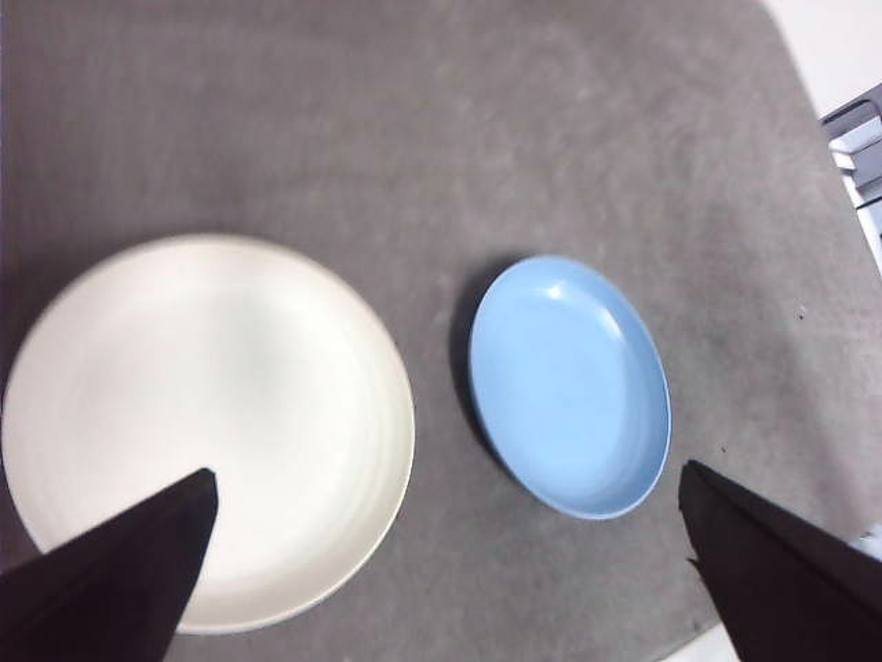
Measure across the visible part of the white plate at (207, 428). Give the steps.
Physical size ≈ 20.5 cm
Edges: (36, 323), (388, 530)
Apparent size = √((388 − 36)² + (530 − 323)²) = 408 px
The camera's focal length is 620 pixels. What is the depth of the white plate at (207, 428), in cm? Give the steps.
Depth = focal length × physical size ÷ apparent size = 620 × 20.5 ÷ 408 = 31.2 cm
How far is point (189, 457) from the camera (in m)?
0.333
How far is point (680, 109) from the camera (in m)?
0.748
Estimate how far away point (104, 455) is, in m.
0.312
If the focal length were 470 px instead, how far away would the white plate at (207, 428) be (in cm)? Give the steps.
Depth = focal length × physical size ÷ apparent size = 470 × 20.5 ÷ 408 = 23.6 cm
